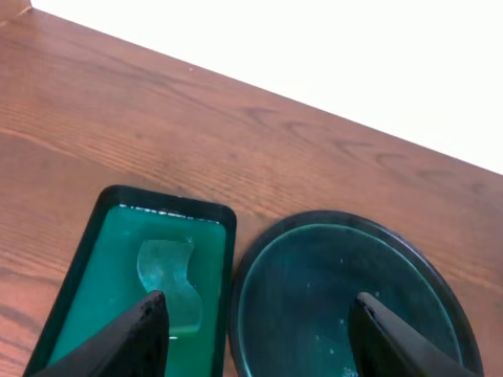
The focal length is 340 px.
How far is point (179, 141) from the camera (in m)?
0.610
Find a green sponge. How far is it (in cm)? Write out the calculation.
Position in the image: (165, 254)
Edges: (162, 240), (177, 336)
Apparent size = sqrt((177 - 162)**2 + (336 - 240)**2) = 97 px
Actual size ~ 12.7 cm
Depth = focal length * actual size / apparent size = 340 * 12.7 / 97 = 44.5 cm
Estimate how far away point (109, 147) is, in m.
0.562
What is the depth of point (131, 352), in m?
0.070
